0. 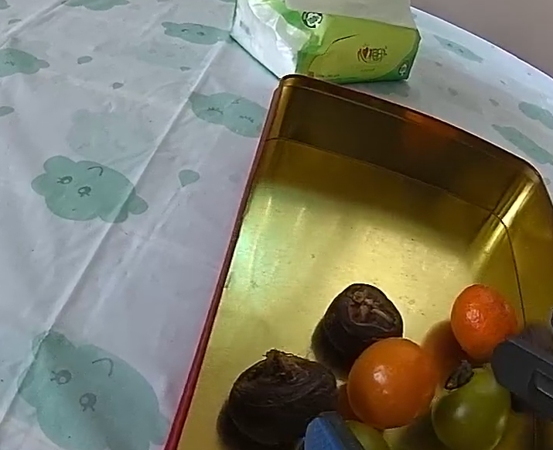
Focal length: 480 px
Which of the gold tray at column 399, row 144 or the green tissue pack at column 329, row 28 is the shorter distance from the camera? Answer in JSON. {"estimate": "gold tray"}
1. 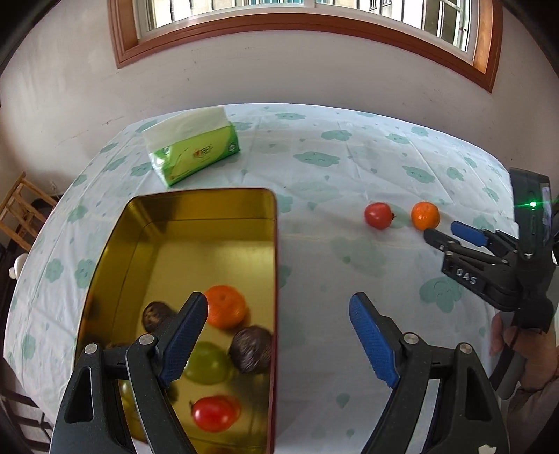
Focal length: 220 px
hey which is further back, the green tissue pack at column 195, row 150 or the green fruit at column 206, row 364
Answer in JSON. {"estimate": "green tissue pack"}
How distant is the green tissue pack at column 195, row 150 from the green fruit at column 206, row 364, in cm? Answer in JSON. {"estimate_cm": 27.0}
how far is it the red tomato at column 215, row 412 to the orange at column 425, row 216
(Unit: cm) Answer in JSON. {"estimate_cm": 29.1}
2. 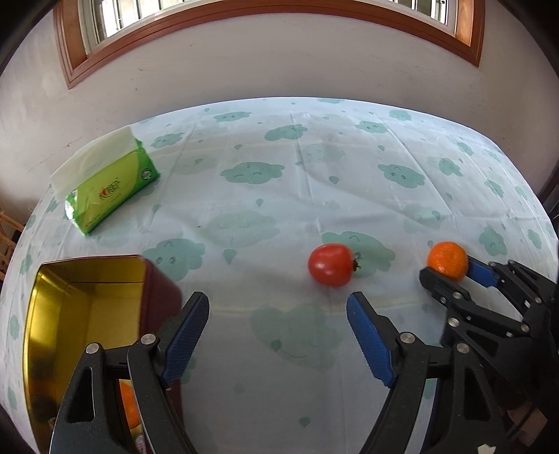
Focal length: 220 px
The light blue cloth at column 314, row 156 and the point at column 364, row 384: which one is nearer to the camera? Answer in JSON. {"estimate": "point at column 364, row 384"}
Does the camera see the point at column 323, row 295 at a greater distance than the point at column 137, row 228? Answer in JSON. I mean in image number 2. {"estimate": false}
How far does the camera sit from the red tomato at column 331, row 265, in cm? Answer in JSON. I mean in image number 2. {"estimate_cm": 14.3}
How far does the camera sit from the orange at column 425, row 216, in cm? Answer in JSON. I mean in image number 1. {"estimate_cm": 21.8}
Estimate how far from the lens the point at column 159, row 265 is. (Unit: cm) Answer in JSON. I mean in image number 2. {"estimate_cm": 17.3}
